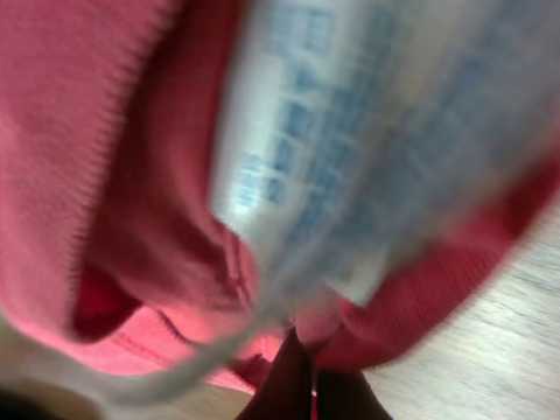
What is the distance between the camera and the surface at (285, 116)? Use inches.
4.2

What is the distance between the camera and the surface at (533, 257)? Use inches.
3.9

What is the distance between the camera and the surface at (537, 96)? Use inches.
3.5

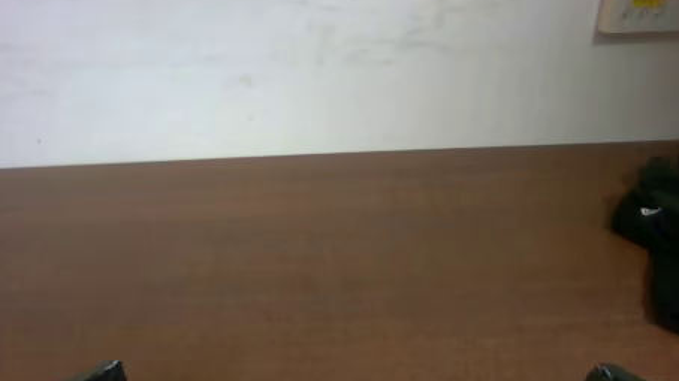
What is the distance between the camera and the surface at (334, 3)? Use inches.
21.6

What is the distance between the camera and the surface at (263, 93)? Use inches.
23.4

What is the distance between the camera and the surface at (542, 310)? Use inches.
14.0

